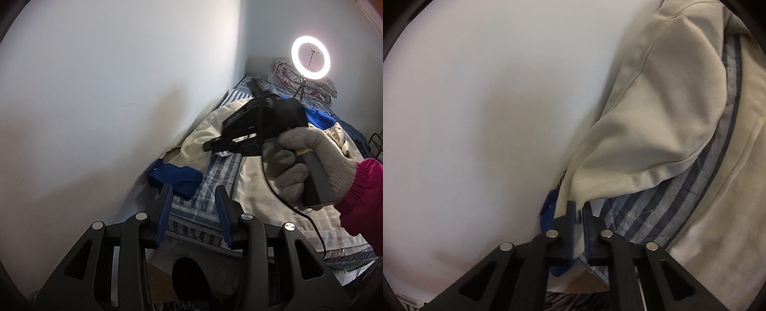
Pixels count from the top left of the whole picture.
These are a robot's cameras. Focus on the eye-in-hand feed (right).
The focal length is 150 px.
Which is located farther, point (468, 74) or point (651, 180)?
point (651, 180)

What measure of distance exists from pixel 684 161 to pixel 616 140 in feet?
0.228

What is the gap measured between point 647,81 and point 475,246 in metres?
0.275

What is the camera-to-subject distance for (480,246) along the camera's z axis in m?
0.135

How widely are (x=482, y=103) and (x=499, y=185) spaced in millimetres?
73

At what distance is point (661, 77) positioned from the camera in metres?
0.115

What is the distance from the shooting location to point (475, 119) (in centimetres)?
8.4

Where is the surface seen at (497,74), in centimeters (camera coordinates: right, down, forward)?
(-5.4, -6.4, 7.8)

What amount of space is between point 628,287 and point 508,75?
13.8 cm

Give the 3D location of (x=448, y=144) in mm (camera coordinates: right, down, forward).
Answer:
(-92, -16, 78)

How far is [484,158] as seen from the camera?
0.332ft

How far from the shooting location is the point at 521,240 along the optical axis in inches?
6.77

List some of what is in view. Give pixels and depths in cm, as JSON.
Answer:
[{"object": "cream garment", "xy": [658, 119], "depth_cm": 11.8}]

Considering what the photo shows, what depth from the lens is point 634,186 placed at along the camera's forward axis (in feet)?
0.391

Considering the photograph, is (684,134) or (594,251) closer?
(594,251)

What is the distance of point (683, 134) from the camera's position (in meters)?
0.107

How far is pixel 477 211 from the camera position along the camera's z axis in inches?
4.57
